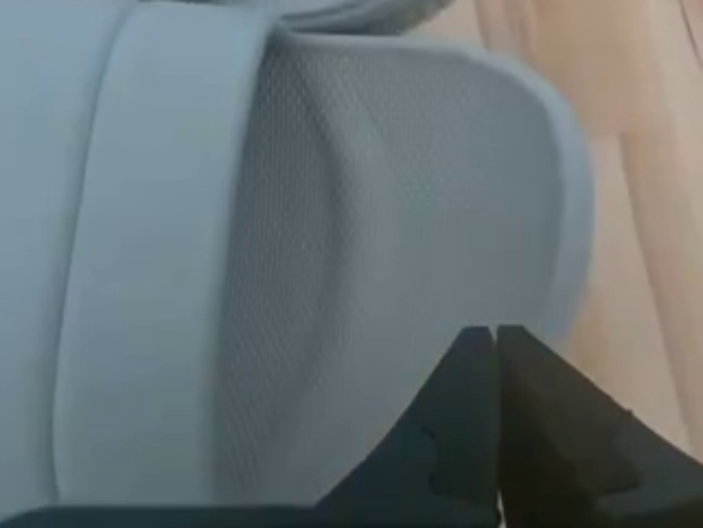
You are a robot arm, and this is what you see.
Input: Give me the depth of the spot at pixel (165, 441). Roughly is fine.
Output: 116 mm
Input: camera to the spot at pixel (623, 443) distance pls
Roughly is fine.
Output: 67 mm
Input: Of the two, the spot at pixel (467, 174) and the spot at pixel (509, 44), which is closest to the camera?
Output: the spot at pixel (467, 174)
